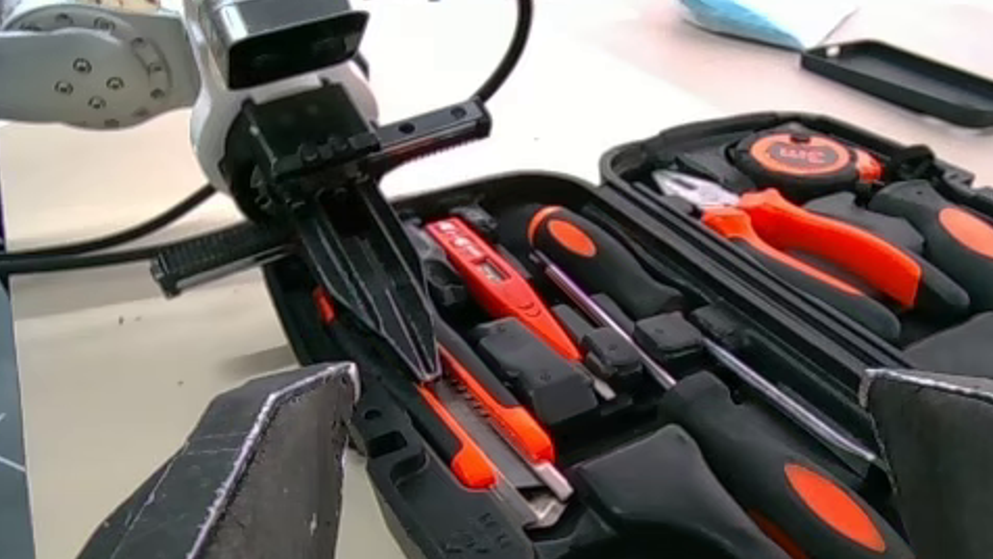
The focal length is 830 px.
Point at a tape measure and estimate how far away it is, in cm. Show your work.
Pixel: (802, 163)
Endpoints: (739, 166), (881, 166)
Size in pixels = 881 - 739 = 142 px
True size ≈ 6.6 cm
Distance from the camera = focal length · true size / size in pixels = 830 · 6.6 / 142 = 38.6 cm
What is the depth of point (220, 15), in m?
0.21
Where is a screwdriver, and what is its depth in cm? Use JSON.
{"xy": [797, 501], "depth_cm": 21.5}
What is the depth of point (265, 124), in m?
0.26
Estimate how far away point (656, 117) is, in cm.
50.9
